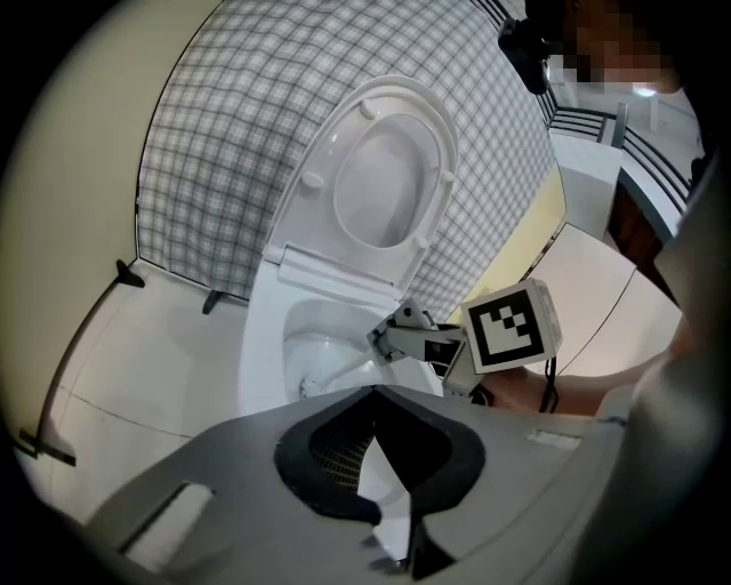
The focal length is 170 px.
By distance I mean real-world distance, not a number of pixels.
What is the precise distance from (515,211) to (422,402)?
1331 mm

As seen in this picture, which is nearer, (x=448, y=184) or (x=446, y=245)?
(x=448, y=184)

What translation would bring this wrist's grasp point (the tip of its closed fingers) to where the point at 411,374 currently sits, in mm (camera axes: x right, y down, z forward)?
(80, 111, 223)

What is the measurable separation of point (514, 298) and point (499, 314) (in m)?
0.02

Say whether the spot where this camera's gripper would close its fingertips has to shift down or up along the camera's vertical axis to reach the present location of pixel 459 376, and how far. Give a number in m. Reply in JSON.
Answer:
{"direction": "down", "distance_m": 0.024}

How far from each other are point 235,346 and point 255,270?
12.11 inches

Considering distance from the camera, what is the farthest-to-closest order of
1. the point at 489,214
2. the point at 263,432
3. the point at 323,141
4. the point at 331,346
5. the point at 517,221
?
the point at 517,221 → the point at 489,214 → the point at 331,346 → the point at 323,141 → the point at 263,432

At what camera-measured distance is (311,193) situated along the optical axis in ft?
0.95

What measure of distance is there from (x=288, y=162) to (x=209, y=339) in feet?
2.22

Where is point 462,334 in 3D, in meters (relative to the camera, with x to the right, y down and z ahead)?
(0.091, 0.039, 0.155)

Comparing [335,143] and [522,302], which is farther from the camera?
[335,143]

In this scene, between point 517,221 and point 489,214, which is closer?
point 489,214

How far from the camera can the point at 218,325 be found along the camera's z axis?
55.8 cm

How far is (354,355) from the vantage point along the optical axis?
451 mm

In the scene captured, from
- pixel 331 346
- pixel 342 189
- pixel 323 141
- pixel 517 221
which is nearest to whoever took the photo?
pixel 323 141

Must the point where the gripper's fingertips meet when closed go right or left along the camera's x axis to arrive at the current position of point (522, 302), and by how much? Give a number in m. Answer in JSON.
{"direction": "right", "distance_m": 0.112}

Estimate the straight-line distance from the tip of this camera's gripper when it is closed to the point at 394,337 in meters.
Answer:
0.12

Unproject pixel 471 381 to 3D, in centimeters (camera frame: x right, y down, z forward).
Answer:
(9.3, 7.9, 13.5)

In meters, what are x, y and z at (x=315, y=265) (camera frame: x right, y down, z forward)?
(-0.112, -0.062, 0.355)

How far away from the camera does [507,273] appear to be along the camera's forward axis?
1.23 meters

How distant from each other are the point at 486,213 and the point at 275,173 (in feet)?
3.26

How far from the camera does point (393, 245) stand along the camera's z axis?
18.42 inches

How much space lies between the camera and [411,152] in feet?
1.19

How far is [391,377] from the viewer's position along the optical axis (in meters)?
0.38

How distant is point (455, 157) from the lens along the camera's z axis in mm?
346

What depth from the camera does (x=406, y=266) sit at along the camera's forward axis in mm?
475

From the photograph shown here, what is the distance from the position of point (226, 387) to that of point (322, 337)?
1.318 feet
